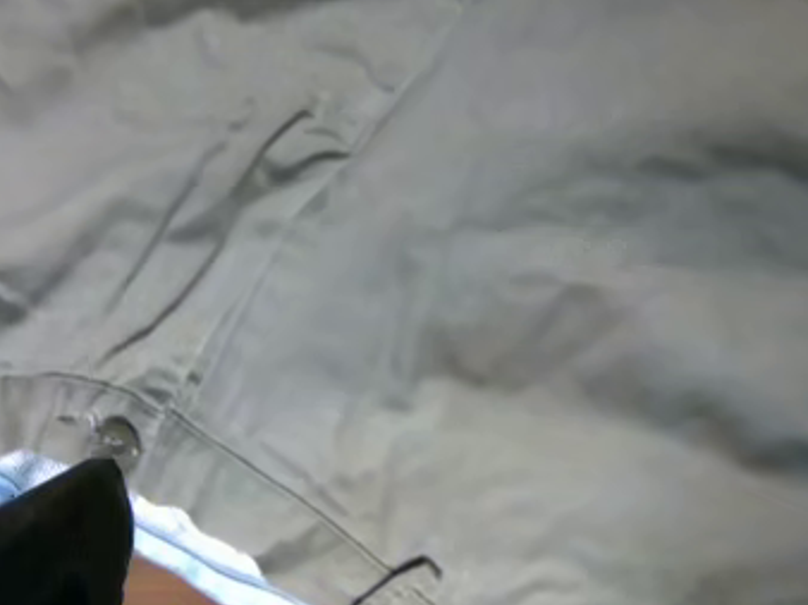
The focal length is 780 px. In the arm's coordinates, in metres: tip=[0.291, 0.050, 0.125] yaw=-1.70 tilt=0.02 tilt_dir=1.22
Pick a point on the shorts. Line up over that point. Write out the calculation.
Shorts: pixel (656, 216)
Where the gripper would land: (518, 159)
Error right in the image ≈ 0.041 m
Error up in the image ≈ -0.017 m
Image right, in the arm's axes = (cos(yaw), sin(yaw)) = (cos(-1.70), sin(-1.70)) = (-0.129, -0.992)
Image up, in the arm's axes = (-sin(yaw), cos(yaw)) = (0.992, -0.129)
Move = error right × image right + error up × image up = 0.041 × (-0.129, -0.992) + (-0.017) × (0.992, -0.129) = (-0.022, -0.038) m
Goal = tip + move = (0.291, 0.050) + (-0.022, -0.038) = (0.269, 0.012) m
Length of the move = √((-0.022)² + (-0.038)²) = 0.044 m
Lined up to begin with (within 0.02 m)? 0.044 ≥ 0.02, so no
